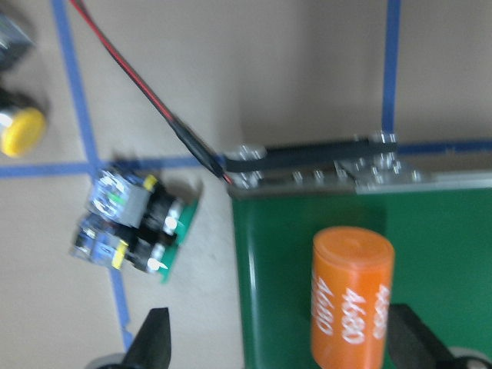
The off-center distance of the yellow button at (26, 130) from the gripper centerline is 0.184 m left.
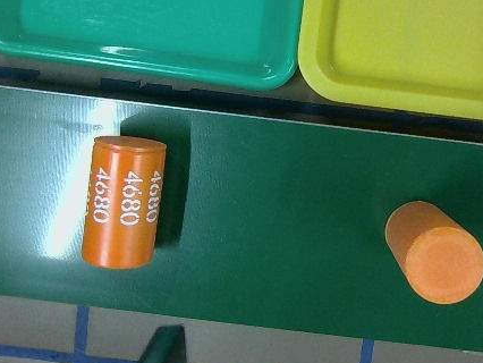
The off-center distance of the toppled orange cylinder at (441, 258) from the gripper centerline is 0.067 m right.
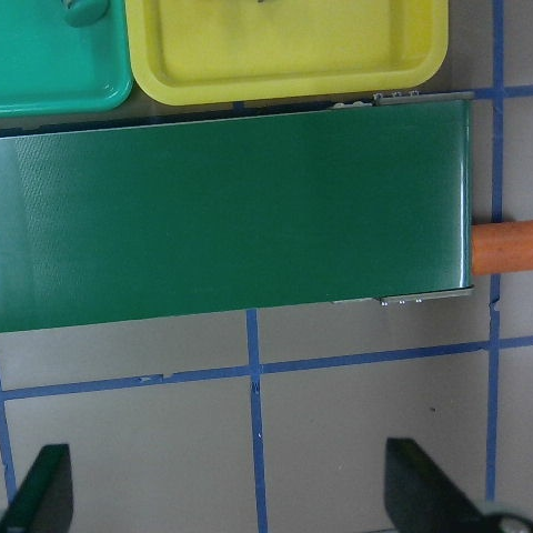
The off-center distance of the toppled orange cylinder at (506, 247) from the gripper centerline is 0.270 m right.
